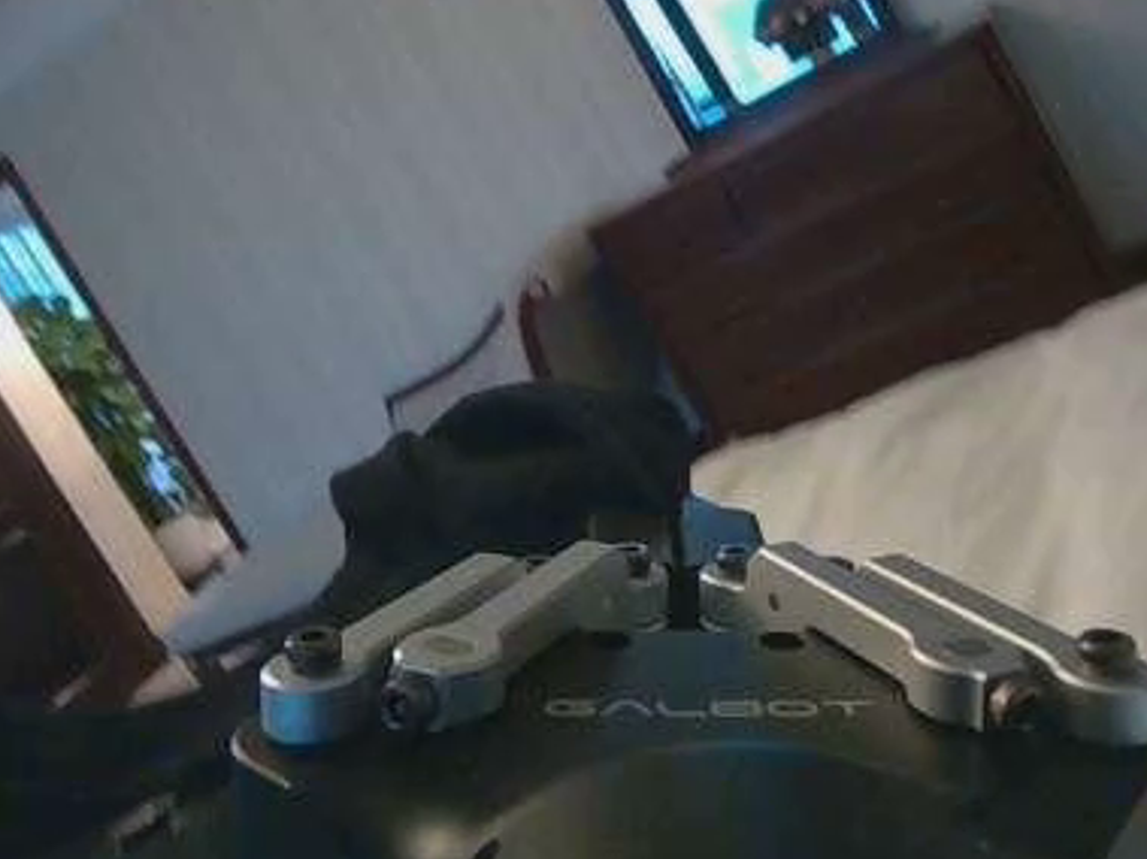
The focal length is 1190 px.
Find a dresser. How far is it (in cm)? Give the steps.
Position in the image: (882, 231)
Opposite edges: (657, 337), (1048, 144)
Apparent size = √((1048 − 657)² + (337 − 144)²) = 436 px
True size ≈ 110.4 cm
Distance from the camera = focal length × true size / apparent size = 1190 × 110.4 / 436 = 301.3 cm
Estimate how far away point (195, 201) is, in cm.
412.7
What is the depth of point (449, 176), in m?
3.797
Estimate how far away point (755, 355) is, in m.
3.135
